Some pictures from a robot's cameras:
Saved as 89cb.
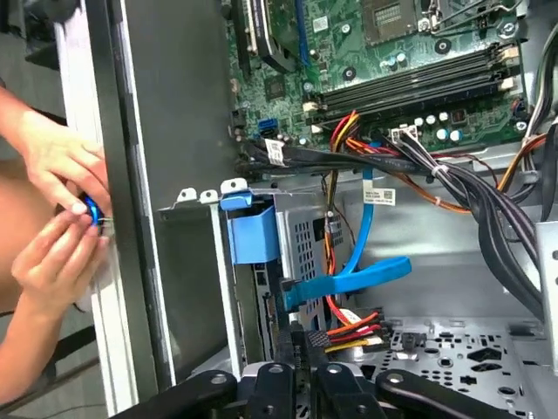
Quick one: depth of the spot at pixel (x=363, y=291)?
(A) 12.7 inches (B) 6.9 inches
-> (A) 12.7 inches
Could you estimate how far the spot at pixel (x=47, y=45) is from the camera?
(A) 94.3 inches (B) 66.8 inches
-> (B) 66.8 inches
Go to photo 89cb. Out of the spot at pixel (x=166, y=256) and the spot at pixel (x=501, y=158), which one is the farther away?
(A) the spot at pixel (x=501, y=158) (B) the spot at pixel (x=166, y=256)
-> (A) the spot at pixel (x=501, y=158)
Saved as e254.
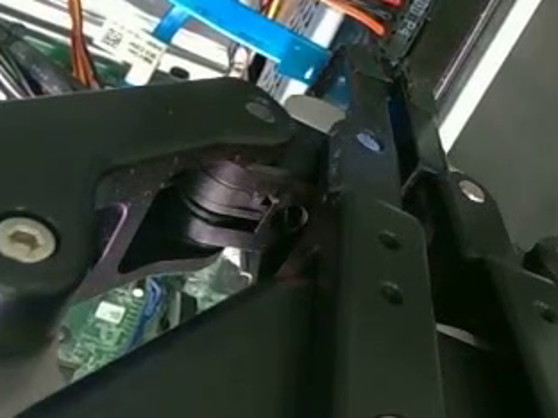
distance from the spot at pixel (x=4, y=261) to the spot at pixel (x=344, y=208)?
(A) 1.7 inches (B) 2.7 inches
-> (A) 1.7 inches
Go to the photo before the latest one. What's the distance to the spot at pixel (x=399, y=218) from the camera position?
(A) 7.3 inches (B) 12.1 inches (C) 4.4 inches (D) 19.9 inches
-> (B) 12.1 inches
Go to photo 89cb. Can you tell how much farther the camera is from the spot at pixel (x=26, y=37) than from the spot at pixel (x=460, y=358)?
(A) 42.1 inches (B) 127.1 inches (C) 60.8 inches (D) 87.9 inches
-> (C) 60.8 inches
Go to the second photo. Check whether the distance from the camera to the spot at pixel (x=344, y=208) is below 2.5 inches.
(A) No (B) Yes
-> (A) No
